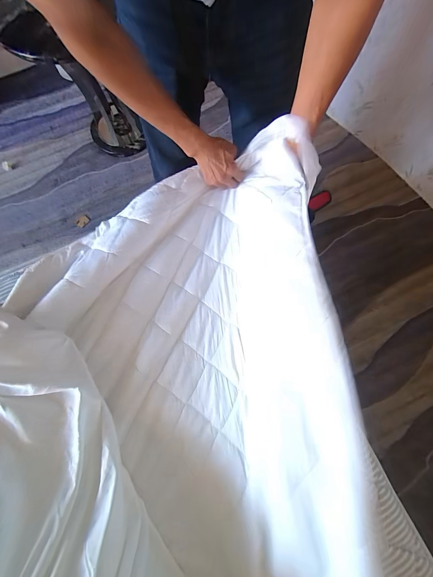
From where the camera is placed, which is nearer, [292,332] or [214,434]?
[292,332]

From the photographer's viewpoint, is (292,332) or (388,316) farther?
(388,316)

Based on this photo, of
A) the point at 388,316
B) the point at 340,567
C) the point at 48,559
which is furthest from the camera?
the point at 388,316

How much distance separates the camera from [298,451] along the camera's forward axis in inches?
17.28

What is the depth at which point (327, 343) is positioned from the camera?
406 millimetres

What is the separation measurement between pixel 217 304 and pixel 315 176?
347mm

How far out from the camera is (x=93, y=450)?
0.538 m

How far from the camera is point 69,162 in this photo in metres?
1.312

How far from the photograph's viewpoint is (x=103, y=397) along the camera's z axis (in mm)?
583

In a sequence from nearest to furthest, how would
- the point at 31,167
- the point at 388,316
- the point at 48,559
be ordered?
the point at 48,559
the point at 388,316
the point at 31,167

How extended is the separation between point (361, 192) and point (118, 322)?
130.0 cm

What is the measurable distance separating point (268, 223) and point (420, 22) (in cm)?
78.2

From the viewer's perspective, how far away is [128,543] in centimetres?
48.7

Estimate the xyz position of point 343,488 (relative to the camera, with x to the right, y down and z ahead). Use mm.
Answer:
(198, 311, 381)

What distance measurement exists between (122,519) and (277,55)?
0.957 meters

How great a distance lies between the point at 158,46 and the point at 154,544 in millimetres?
975

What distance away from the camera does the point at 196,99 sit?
535mm

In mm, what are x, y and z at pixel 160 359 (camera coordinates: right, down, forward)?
(-138, 176, 609)

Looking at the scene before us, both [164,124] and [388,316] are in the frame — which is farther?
[388,316]

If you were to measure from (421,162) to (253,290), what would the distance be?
2.723 ft

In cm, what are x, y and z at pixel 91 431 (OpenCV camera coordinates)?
(-27.9, 31.9, 54.8)

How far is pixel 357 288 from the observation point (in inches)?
47.85

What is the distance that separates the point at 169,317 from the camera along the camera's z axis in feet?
2.054
